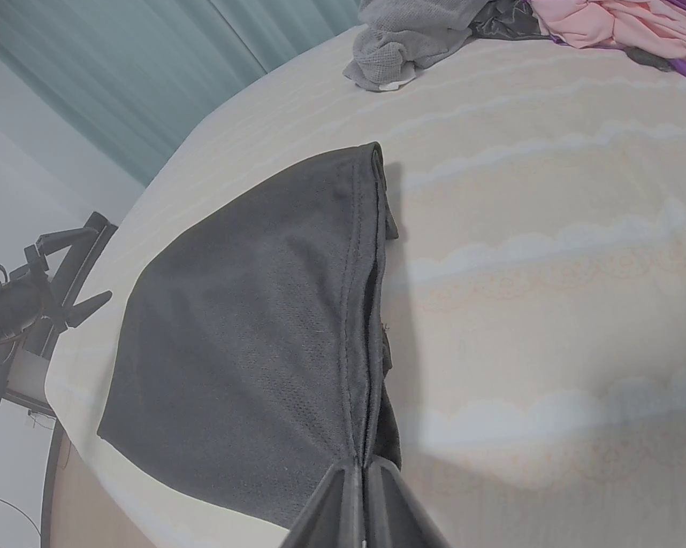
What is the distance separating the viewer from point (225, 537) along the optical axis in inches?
3.92

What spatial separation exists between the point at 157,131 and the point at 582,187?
242.2cm

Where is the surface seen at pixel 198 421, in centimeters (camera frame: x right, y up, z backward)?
(-8.7, -8.4, -13.9)

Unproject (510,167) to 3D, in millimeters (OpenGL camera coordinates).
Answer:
(99, 67, -149)

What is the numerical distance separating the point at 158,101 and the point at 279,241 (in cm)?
214.4

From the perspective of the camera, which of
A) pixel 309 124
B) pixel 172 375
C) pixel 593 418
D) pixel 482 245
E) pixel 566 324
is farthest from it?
pixel 309 124

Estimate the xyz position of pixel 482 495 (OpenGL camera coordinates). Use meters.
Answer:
(0.048, -0.074, -0.069)

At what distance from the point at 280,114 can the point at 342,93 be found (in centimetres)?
14.6

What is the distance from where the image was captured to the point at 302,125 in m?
0.355

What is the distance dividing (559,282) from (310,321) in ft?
0.380

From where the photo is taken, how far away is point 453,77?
254 mm

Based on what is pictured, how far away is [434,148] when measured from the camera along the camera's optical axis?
0.630 feet

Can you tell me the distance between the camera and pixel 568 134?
141mm

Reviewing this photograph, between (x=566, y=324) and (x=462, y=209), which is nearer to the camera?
(x=566, y=324)

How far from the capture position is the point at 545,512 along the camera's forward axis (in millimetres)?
56

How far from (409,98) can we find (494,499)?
321mm

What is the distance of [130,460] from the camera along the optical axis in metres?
0.156

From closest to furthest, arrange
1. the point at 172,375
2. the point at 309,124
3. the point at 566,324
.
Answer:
the point at 566,324 → the point at 172,375 → the point at 309,124

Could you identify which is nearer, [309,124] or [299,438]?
[299,438]

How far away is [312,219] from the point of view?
0.173 m

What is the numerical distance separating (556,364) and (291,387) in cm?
11.2

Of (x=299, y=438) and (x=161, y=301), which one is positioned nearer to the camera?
(x=299, y=438)

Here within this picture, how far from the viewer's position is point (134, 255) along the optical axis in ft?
1.591
